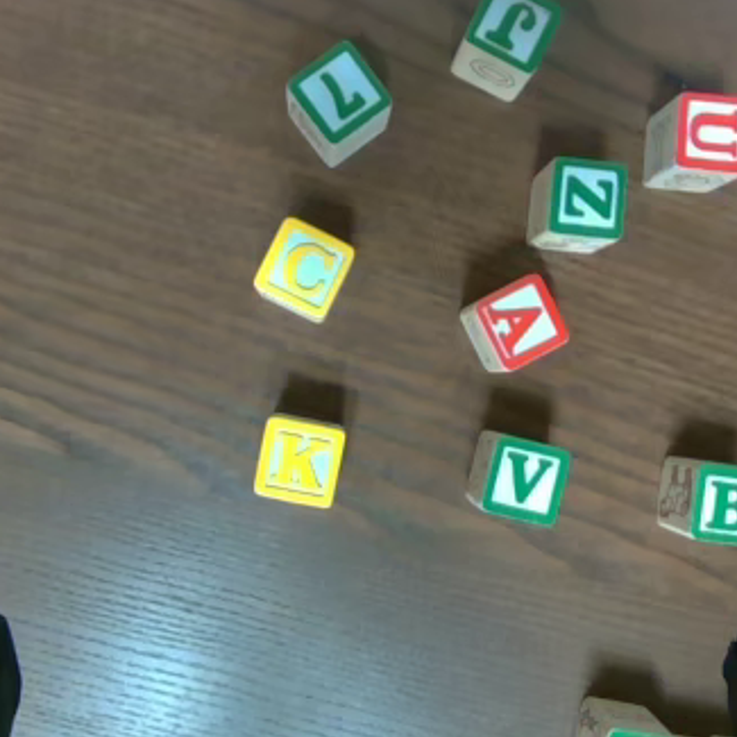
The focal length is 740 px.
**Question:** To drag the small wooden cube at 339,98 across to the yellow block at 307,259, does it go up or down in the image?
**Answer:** down

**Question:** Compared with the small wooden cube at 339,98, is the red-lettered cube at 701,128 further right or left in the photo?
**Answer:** right

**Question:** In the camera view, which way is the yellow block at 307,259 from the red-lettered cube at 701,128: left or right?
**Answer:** left

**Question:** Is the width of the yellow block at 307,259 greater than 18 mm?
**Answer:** yes

